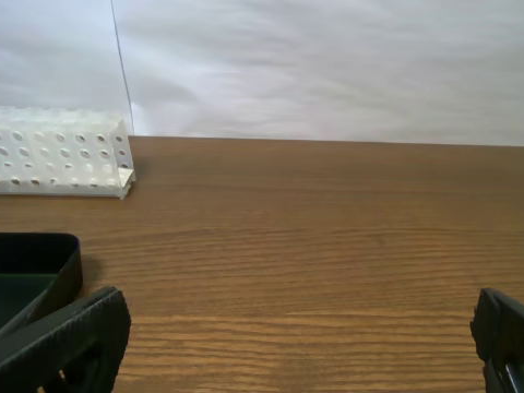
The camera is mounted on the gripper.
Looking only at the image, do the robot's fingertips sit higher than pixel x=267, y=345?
yes
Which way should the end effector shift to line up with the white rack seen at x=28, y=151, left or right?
left
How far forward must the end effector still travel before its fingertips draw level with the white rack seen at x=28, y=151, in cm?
27.9 centimeters
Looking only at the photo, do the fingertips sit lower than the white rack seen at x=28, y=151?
yes
